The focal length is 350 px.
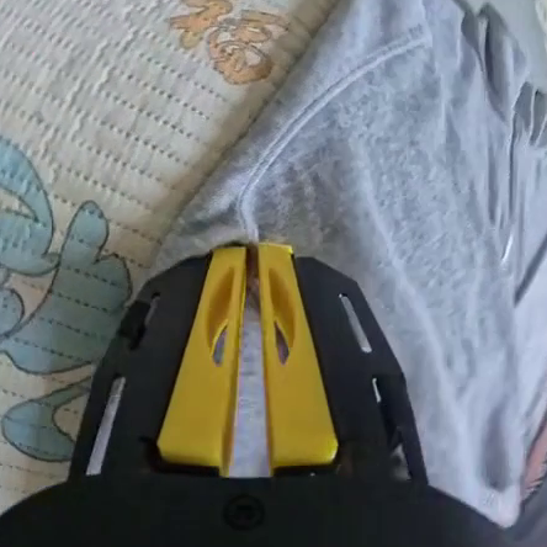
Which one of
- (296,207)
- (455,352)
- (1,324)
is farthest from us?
(455,352)

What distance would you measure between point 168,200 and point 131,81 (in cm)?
7.5

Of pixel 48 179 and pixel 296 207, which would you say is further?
pixel 296 207

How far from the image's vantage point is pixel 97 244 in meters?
0.175

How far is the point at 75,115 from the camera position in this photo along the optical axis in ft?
0.521

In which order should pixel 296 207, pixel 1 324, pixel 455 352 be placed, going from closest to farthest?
pixel 1 324 < pixel 296 207 < pixel 455 352

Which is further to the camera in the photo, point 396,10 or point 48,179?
point 396,10

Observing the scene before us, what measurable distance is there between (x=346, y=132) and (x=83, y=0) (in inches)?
8.12

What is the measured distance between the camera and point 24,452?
0.159 metres

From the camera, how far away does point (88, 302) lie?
177 millimetres

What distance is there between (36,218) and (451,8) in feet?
1.647

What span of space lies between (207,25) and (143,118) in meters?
0.083

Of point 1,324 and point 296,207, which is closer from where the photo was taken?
point 1,324

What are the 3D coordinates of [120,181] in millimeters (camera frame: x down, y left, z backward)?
(-50, 85, -176)

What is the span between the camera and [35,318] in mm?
162

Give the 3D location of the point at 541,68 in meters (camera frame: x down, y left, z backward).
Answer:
(-0.467, -0.653, -0.589)

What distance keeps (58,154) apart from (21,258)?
59mm

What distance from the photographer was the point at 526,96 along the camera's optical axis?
40.0cm

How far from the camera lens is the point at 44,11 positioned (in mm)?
137

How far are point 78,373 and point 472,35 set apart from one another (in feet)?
1.773

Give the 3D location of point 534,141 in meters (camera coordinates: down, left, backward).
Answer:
(-0.200, -0.422, -0.439)

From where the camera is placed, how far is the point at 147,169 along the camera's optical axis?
18.2cm

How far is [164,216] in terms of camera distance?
19.2 centimetres
